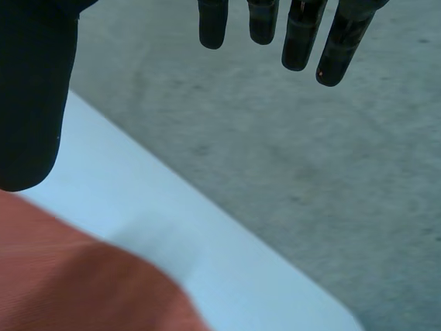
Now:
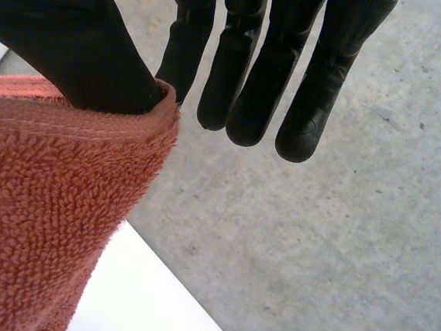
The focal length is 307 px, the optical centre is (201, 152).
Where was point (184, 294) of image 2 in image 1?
[199, 198]
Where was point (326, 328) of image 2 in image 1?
[363, 209]
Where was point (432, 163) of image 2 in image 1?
out of view
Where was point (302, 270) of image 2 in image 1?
[333, 151]
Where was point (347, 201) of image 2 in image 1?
[384, 60]
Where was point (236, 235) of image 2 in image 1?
[251, 124]
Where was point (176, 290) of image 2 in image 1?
[190, 194]
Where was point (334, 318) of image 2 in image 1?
[372, 198]
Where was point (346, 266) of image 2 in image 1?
[384, 138]
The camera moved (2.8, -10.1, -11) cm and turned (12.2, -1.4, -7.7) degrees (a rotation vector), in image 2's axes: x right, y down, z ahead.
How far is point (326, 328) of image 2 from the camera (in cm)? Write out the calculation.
In image 1: (363, 209)
Lens distortion: small
Without the rotation = (363, 209) rotated by (-12.2, 1.4, 7.7) degrees = (371, 306)
Disparity in x = 371 - 326 = 45 px
Pixels from centre = 371 - 201 = 170 px
Depth = (focal length * move right - pixels from centre * move ahead) / disparity = (307 * 2.8 - 170 * (-11)) / 45 = (859.6 - (-1870)) / 45 = 2729.6 / 45 = 60.7 cm
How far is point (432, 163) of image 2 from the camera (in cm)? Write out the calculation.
In image 1: out of view, so can't triangulate
Depth by eye ~ 58.4 cm
